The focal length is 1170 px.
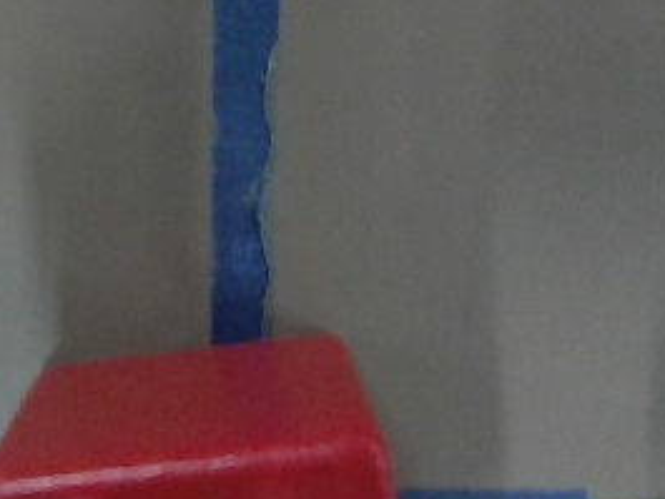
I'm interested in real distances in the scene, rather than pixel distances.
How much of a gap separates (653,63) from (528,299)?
0.130 feet

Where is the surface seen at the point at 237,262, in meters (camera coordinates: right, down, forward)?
(-0.015, 0.002, 0.180)

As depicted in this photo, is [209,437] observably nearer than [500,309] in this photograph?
Yes

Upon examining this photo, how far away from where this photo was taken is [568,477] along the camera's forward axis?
0.627ft

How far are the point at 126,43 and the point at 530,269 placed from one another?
0.231ft

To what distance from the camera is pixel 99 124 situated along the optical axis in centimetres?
17.4

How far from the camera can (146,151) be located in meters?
0.18

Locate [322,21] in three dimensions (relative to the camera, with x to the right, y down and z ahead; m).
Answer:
(-0.001, -0.034, 0.174)

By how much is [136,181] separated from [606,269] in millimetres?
73

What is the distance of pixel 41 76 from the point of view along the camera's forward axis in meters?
0.17

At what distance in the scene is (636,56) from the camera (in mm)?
180

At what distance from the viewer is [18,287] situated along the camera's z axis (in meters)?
0.18

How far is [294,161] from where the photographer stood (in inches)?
7.01

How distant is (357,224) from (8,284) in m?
0.06

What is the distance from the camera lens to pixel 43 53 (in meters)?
0.17

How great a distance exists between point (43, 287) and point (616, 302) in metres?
0.09

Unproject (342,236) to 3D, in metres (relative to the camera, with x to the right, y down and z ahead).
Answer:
(0.001, -0.002, 0.181)

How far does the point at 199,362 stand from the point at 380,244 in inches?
1.30

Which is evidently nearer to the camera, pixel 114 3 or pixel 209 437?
pixel 209 437

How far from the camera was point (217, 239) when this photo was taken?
17.9cm
